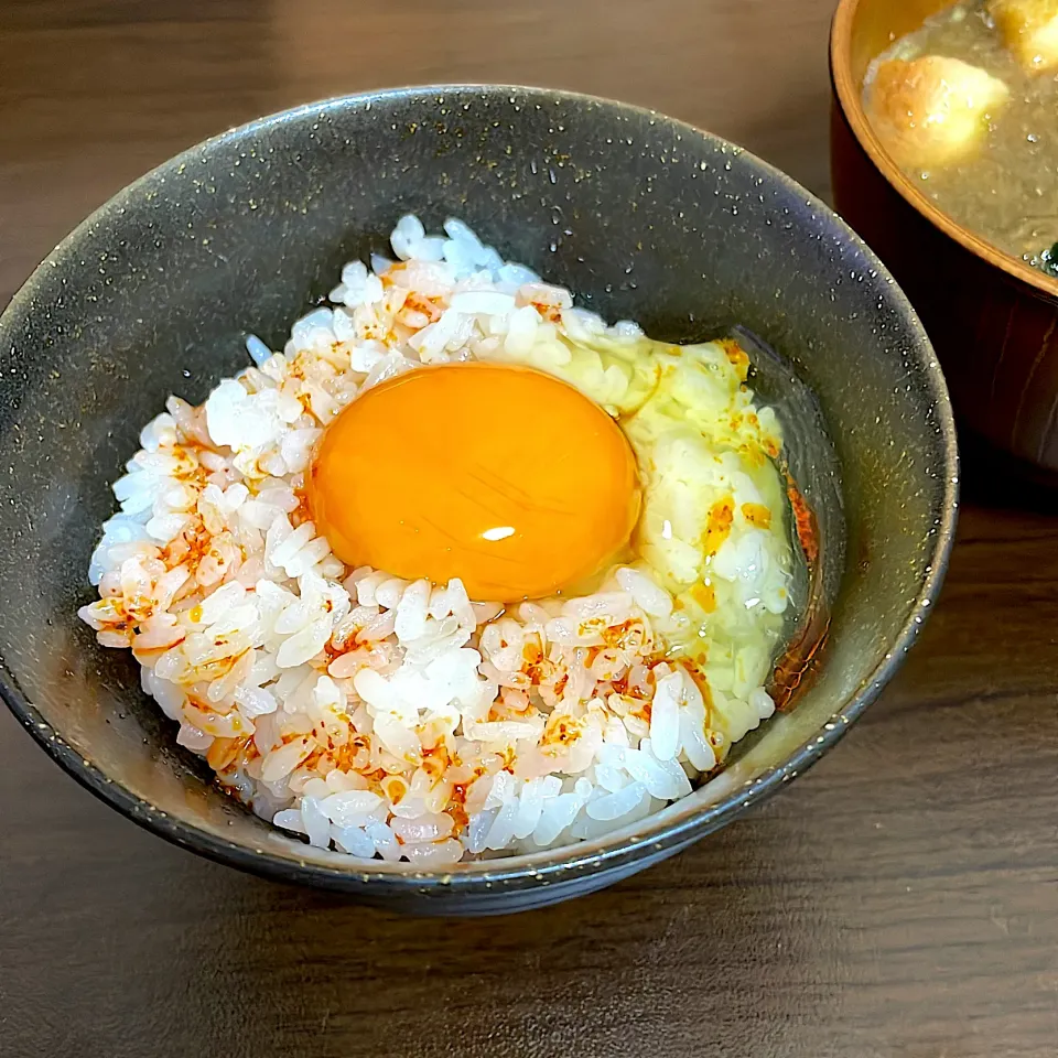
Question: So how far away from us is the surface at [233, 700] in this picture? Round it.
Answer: ~21 cm.

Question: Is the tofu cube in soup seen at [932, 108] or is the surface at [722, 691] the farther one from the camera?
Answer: The tofu cube in soup seen at [932, 108].

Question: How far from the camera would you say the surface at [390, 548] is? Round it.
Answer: ~22 cm.

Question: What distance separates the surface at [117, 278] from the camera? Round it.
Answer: ~22 cm.

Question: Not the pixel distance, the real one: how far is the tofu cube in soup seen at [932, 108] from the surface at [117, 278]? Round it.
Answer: ~12 cm.

